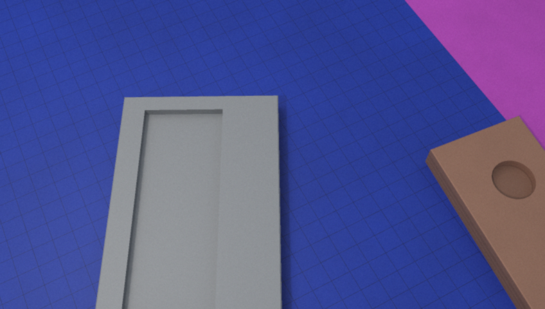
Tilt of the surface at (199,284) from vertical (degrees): 90
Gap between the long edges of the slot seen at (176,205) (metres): 0.039
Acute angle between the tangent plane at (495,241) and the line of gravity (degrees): 90
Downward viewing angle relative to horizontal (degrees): 60
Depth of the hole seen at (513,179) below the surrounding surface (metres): 0.005
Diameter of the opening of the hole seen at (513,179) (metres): 0.020
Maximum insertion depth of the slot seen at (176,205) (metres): 0.004
